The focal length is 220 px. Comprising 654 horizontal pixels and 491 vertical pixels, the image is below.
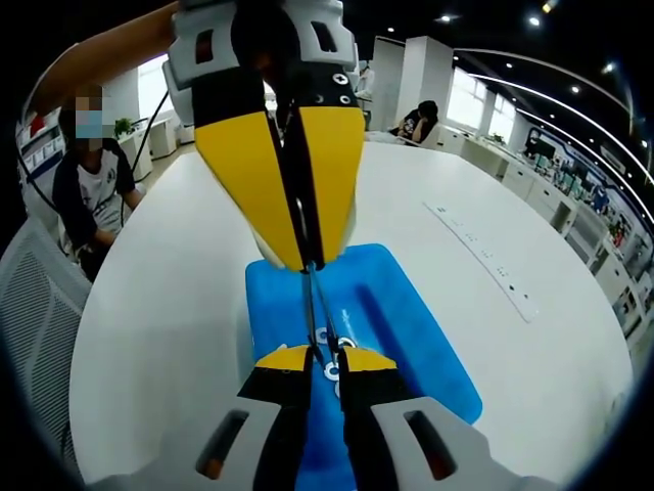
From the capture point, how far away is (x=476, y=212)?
392 mm

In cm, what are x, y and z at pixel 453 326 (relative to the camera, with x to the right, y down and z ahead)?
(12.8, 8.0, 18.7)

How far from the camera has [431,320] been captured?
5.29 inches

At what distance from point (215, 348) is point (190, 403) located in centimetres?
5.7

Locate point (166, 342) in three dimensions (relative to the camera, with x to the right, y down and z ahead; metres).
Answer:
(-0.151, 0.085, 0.144)

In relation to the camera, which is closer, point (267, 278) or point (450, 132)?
point (267, 278)

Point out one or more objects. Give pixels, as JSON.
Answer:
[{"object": "tweezers", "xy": [311, 306]}]

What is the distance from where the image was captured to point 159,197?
0.334 metres

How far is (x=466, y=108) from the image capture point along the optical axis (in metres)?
3.352

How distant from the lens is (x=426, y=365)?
0.133m

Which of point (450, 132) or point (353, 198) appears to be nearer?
point (353, 198)

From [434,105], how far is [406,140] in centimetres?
49.8

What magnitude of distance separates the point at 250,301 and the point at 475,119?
5789 millimetres

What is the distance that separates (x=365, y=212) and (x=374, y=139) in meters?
1.889

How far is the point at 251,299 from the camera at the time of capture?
145 millimetres

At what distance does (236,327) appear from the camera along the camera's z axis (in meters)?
0.171

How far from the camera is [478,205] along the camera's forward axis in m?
0.425

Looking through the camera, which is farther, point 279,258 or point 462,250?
point 462,250
